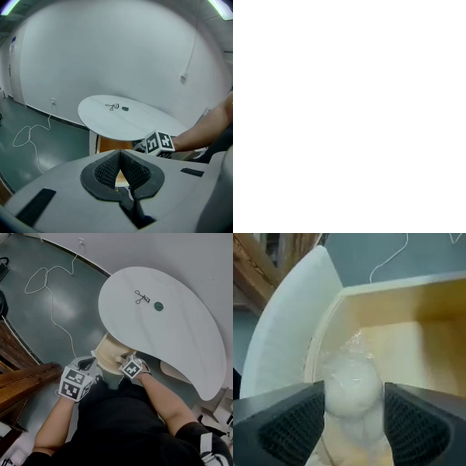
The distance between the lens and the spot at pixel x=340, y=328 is two hundred forty-nine millimetres.
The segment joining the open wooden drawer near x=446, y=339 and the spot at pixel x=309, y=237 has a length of one thousand two hundred fifty-one millimetres.
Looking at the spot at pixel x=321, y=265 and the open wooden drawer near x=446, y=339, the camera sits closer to the spot at pixel x=321, y=265.
